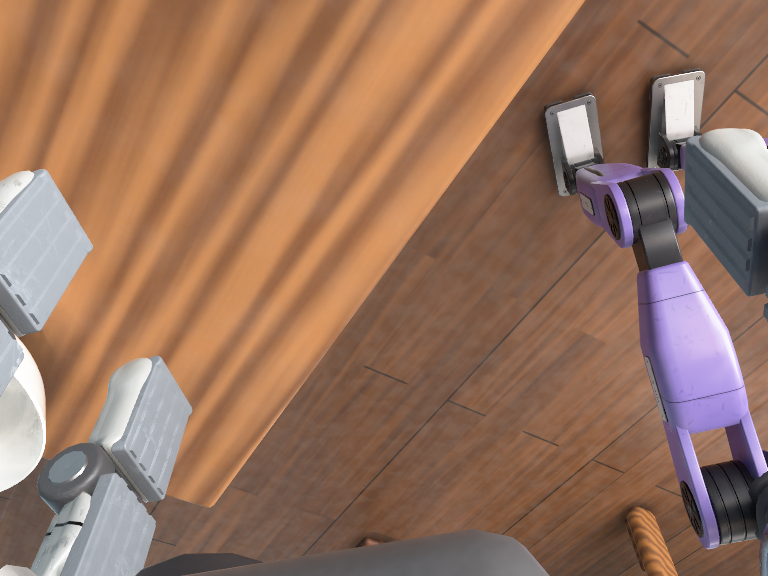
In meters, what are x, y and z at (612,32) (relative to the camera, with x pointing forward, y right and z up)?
(1.253, 0.422, 0.472)

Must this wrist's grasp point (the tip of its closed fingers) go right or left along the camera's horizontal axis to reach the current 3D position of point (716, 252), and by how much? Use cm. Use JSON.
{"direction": "right", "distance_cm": 6.5}

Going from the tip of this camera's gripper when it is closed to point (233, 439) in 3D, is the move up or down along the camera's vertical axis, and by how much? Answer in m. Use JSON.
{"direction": "down", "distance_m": 0.174}

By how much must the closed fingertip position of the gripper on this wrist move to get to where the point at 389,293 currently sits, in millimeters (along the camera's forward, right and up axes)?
(1454, 11, -23)

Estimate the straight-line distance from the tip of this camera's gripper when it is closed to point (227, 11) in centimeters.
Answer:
37.6

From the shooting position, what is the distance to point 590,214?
112.2cm

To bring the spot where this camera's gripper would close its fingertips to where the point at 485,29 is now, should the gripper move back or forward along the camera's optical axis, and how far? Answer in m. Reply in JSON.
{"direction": "forward", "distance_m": 0.325}

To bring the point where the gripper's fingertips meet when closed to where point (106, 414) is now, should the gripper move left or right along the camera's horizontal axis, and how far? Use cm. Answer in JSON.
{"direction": "left", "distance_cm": 6.7}

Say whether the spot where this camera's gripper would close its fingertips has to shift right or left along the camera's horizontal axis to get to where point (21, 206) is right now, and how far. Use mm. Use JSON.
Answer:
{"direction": "left", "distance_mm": 71}

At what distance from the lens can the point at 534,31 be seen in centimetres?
48.0

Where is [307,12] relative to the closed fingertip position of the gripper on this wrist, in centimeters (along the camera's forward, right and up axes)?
(31.4, -5.5, 18.0)

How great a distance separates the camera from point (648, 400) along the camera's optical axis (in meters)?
1.862

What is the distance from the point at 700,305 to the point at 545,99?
0.595m

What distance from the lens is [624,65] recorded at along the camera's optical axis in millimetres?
1291

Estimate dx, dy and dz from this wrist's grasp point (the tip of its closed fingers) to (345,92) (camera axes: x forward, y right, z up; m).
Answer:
(0.349, -0.030, 0.135)

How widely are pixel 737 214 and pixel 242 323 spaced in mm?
551

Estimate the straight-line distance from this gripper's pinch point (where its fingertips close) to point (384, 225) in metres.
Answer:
0.423

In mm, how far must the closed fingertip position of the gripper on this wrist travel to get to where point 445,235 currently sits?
1370

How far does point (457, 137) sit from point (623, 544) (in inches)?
84.80

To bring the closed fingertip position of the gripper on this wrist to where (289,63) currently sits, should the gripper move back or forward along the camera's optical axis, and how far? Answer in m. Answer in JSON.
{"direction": "forward", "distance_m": 0.335}
